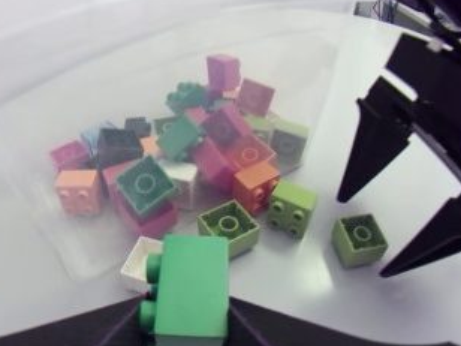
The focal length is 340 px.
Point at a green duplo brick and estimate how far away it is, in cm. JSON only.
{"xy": [294, 199], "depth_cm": 23.1}
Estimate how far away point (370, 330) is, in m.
0.190
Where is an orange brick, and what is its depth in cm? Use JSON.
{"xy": [78, 183], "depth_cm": 17.9}
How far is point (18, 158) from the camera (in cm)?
14.5
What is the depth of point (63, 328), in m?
0.064
